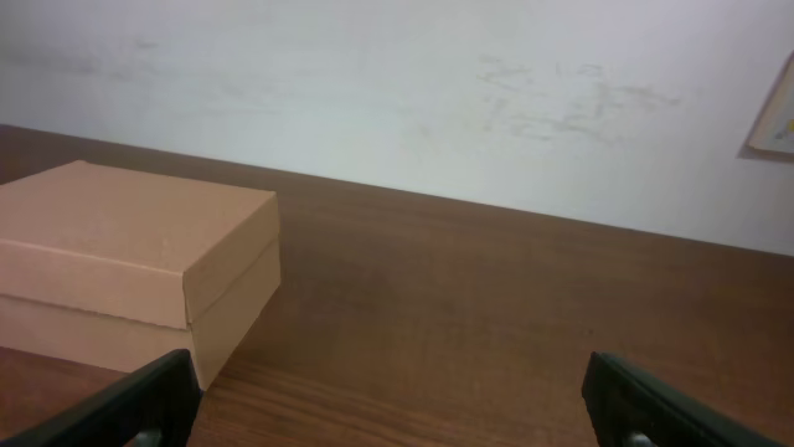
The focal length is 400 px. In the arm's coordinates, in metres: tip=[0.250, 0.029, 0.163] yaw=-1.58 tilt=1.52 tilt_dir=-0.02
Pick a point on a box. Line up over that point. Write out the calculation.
Box: pixel (142, 273)
Spot straight below the gripper: below the picture
Offset right in the picture ~ -0.144 m
Offset up in the picture ~ 0.128 m
Picture right, in the arm's axes = (cos(yaw), sin(yaw)) = (cos(-1.58), sin(-1.58)) = (-0.009, -1.000)
Picture up, in the arm's axes = (-sin(yaw), cos(yaw)) = (1.000, -0.009)
Move = offset right * picture right + offset up * picture up = -0.144 * (-0.009, -1.000) + 0.128 * (1.000, -0.009) = (0.129, 0.143) m
Goal = tip + move = (0.250, 0.029) + (0.129, 0.143) = (0.379, 0.172) m
Length of the move = sqrt(0.129**2 + 0.143**2) = 0.193 m
Lined up already (within 0.02 m)? 0.193 >= 0.02, so no
